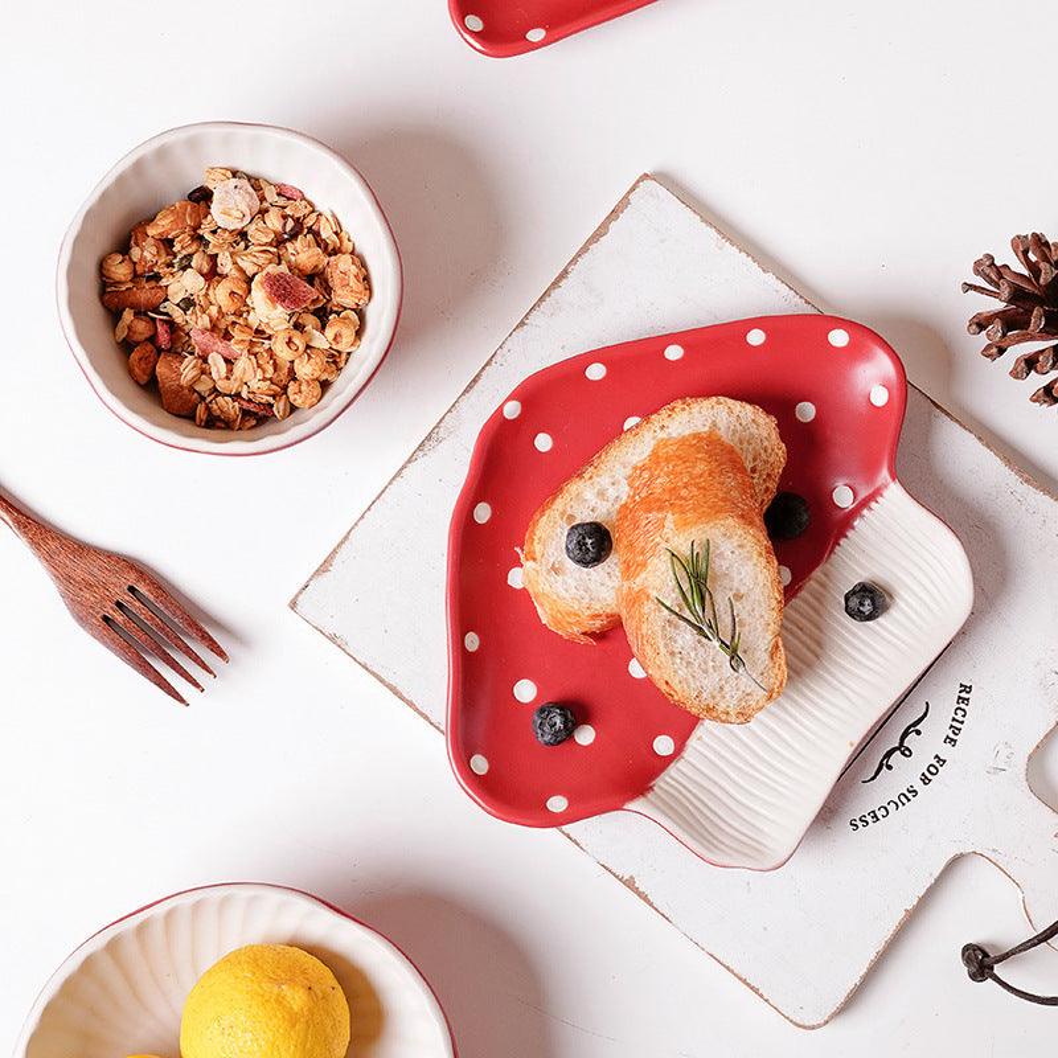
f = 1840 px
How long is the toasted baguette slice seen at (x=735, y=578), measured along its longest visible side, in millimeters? 93 millimeters.
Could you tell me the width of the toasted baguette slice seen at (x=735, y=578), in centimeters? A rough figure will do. 5 centimeters.
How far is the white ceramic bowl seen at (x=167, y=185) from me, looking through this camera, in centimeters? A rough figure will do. 63 centimeters.
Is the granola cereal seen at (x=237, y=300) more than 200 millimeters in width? No.
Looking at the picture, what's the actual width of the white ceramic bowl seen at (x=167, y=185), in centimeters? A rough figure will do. 11 centimeters.
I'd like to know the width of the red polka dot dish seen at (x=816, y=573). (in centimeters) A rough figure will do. 21 centimeters.
